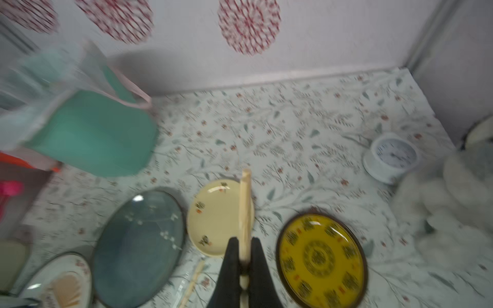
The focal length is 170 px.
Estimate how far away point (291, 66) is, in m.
0.592
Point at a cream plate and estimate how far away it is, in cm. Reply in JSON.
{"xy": [60, 285], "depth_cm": 38.2}
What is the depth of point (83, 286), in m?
0.370
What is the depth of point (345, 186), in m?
0.377
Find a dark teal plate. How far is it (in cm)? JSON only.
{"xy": [137, 250], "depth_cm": 38.3}
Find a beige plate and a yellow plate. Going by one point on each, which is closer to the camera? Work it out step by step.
Beige plate: pixel (213, 226), depth ≈ 38.4 cm
Yellow plate: pixel (321, 260), depth ≈ 31.9 cm
Compare the depths: 31.9 < 38.4
Closer: yellow plate
